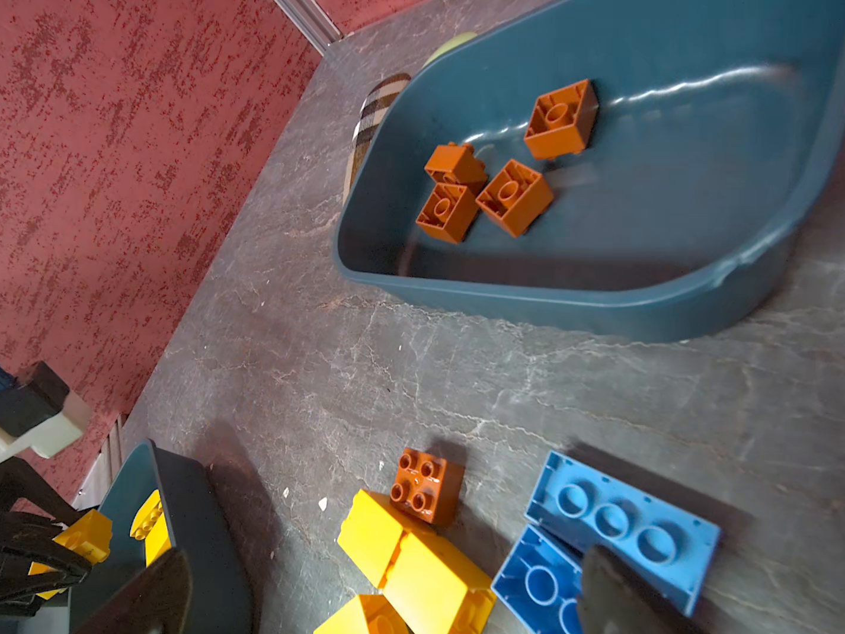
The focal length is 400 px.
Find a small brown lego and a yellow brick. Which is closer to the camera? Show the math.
Small brown lego: at (426, 490), depth ≈ 21.5 cm
Yellow brick: at (438, 591), depth ≈ 18.0 cm
Depths: 18.0 < 21.5
Answer: yellow brick
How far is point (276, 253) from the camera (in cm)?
51.2
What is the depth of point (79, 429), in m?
0.249
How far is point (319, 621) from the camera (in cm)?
25.7
